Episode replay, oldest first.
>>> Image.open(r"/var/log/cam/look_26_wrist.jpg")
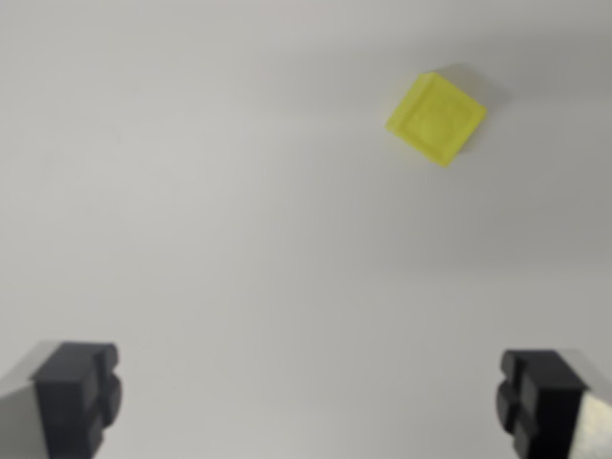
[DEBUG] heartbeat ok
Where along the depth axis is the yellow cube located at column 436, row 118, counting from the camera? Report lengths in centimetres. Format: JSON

{"result_cm": 38.2}

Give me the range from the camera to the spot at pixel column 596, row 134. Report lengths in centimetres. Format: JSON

{"result_cm": 43.5}

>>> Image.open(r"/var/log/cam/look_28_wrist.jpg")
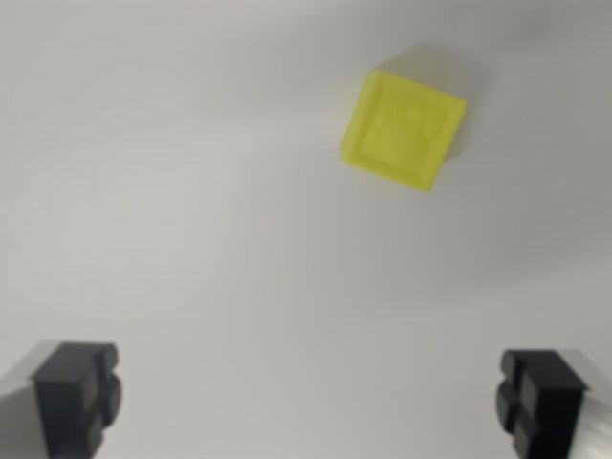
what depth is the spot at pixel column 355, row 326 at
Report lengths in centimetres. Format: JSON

{"result_cm": 36.1}

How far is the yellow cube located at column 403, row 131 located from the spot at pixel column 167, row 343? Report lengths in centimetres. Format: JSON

{"result_cm": 23.3}

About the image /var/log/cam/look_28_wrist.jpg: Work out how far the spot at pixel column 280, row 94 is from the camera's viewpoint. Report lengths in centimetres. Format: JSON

{"result_cm": 31.6}

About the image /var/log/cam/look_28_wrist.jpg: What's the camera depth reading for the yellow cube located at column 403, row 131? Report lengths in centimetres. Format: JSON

{"result_cm": 27.1}

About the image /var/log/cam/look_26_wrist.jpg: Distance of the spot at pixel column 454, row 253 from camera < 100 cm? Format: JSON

{"result": true}

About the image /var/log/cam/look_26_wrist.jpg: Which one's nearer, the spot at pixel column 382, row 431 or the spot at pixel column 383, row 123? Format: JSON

{"result": "spot at pixel column 383, row 123"}

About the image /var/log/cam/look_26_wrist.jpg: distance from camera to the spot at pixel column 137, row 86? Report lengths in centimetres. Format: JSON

{"result_cm": 42.8}

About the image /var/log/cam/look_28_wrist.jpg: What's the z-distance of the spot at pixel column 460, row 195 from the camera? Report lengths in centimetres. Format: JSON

{"result_cm": 33.5}

